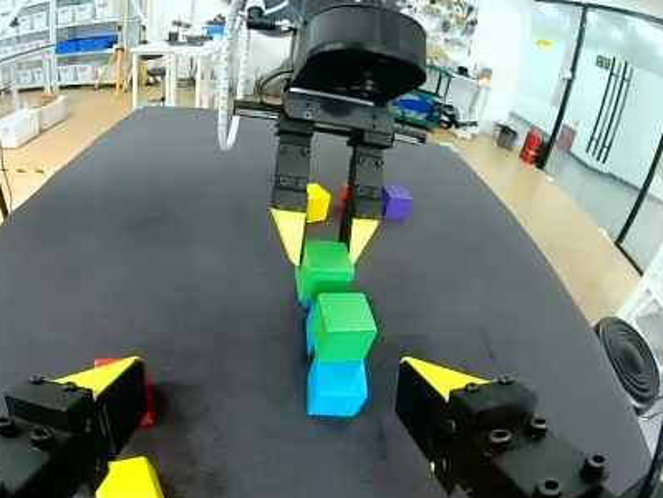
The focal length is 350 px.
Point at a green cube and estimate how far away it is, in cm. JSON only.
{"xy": [345, 327], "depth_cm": 18.3}
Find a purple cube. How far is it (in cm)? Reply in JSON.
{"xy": [396, 195], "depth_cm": 39.4}
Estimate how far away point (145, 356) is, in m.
0.21
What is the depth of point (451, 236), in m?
0.39
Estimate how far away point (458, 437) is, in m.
0.06
